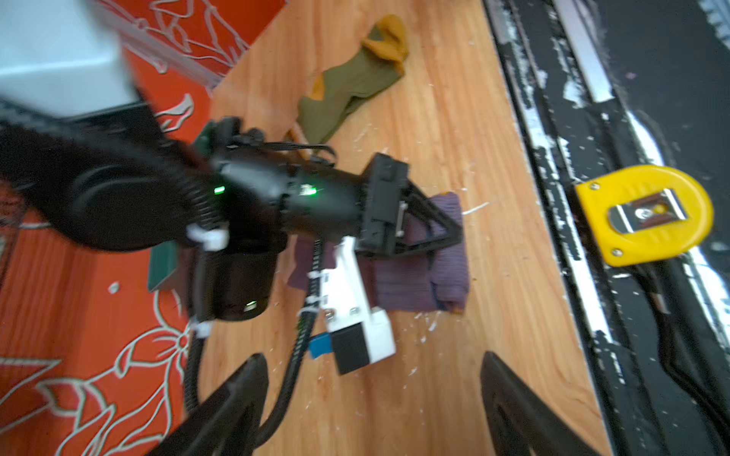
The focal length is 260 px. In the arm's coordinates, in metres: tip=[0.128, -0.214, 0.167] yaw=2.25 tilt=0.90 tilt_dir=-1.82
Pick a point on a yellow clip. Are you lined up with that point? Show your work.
Yellow clip: at (643, 213)
Spot straight below the gripper: (482, 316)
Offset right in the image ≈ 0.106 m
Offset up in the image ≈ 0.066 m
Image right, in the arm's axes = (cos(yaw), sin(yaw)) = (cos(2.25), sin(2.25)) = (-0.628, 0.778)
Image up, in the arm's axes = (-sin(yaw), cos(yaw)) = (-0.778, -0.628)
Move = offset right * image right + offset up * image up = 0.106 * (-0.628, 0.778) + 0.066 * (-0.778, -0.628) = (-0.118, 0.041) m
New position = tip + move = (0.128, -0.214) + (-0.118, 0.041) = (0.010, -0.173) m
Distance to move = sqrt((-0.118)^2 + 0.041^2) = 0.125 m
Lined up (within 0.02 m)? 0.125 >= 0.02, so no
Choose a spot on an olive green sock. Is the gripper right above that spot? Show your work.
Olive green sock: at (348, 95)
Spot straight below the gripper: (482, 316)
Offset right in the image ≈ -0.147 m
Offset up in the image ≈ 0.264 m
Image right, in the arm's axes = (cos(yaw), sin(yaw)) = (cos(2.25), sin(2.25)) = (-0.628, 0.778)
Image up, in the arm's axes = (-sin(yaw), cos(yaw)) = (-0.778, -0.628)
Move = offset right * image right + offset up * image up = -0.147 * (-0.628, 0.778) + 0.264 * (-0.778, -0.628) = (-0.113, -0.280) m
New position = tip + move = (0.128, -0.214) + (-0.113, -0.280) = (0.015, -0.494) m
Distance to move = sqrt((-0.113)^2 + (-0.280)^2) = 0.302 m
Lined up (within 0.02 m)? 0.302 >= 0.02, so no
